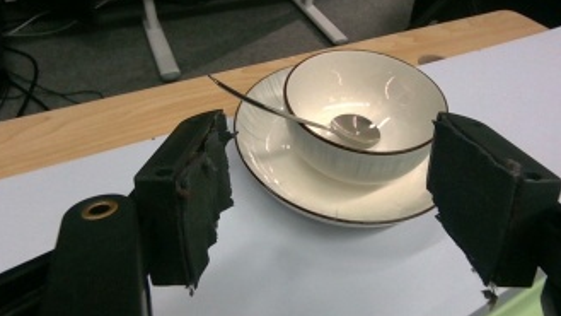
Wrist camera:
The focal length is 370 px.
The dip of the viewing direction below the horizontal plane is 48 degrees.
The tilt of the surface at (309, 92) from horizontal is 60 degrees.
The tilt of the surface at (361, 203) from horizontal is 15 degrees.
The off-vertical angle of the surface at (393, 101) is 36 degrees.
